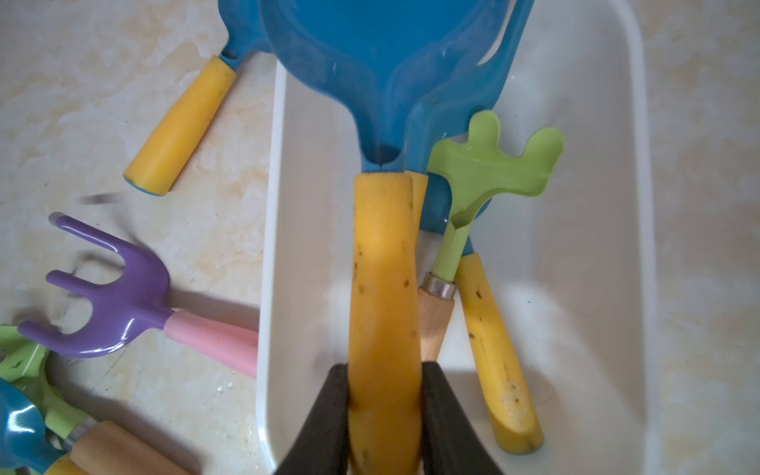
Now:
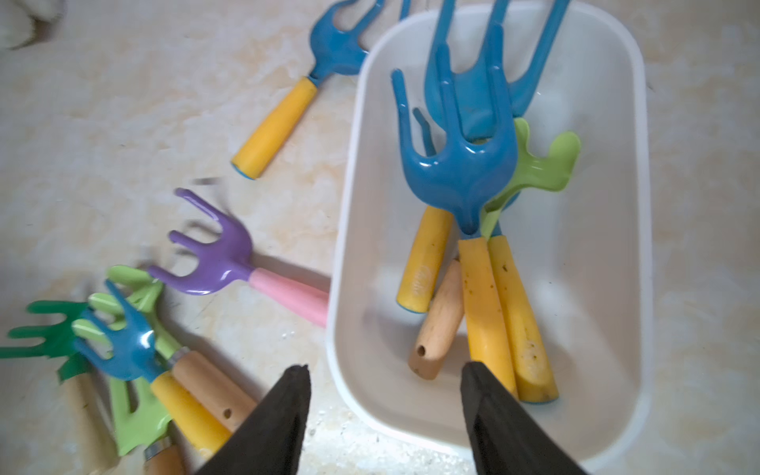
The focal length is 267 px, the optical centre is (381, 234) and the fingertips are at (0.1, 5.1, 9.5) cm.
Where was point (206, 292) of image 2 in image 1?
[105, 351]
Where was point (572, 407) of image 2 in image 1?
[561, 451]
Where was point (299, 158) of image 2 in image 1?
[221, 164]
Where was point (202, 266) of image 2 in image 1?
[98, 317]
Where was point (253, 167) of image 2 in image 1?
[156, 180]
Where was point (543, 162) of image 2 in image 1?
[517, 162]
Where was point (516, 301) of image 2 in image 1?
[493, 335]
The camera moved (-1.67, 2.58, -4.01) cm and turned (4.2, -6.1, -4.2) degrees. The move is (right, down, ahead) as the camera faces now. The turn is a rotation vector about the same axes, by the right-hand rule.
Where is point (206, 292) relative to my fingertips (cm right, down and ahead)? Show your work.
Same point in image 1: (105, 351)
Lens distortion: small
With the camera's turn undone = (105, 351) rotated by (-4.2, 6.1, 4.2) degrees = (143, 344)
Disparity in x = 143 - 206 = -63 px
Pixels from centre = 143 - 381 = -238 px
Depth = (focal length × move right - pixels from centre × move ahead) / disparity = (267 × (-1.67) - (-238) × (-4.01)) / (-63) = (-445.89 - 954.38) / (-63) = -1400.27 / (-63) = 22.2 cm
Right of the camera ≈ -14.7 cm
Down from the camera ≈ 4.6 cm
Offset = (right, down, depth) - fingertips = (-14.7, 4.6, 22.2) - (0.1, 5.1, 9.5) = (-14.8, -0.5, 12.7) cm
If I closed now, would that point be between the fingertips? no
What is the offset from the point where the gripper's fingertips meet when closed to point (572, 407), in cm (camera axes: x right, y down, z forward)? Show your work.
Same point in image 1: (561, 451)
Lens distortion: small
With the camera's turn undone = (561, 451) rotated by (-4.2, 6.1, 4.2) degrees = (601, 523)
Disparity in y = 523 - 407 = 116 px
Pixels from centre = 523 - 234 = 289 px
Depth = (focal length × move down - pixels from centre × move ahead) / disparity = (267 × 2.58 - 289 × (-4.01)) / 116 = (688.86 - (-1158.89)) / 116 = 1847.75 / 116 = 15.9 cm
Right of the camera ≈ 11.4 cm
Down from the camera ≈ 9.7 cm
Offset = (right, down, depth) - fingertips = (11.4, 9.7, 15.9) - (0.1, 5.1, 9.5) = (11.3, 4.6, 6.4) cm
If I closed now, would that point be between the fingertips? no
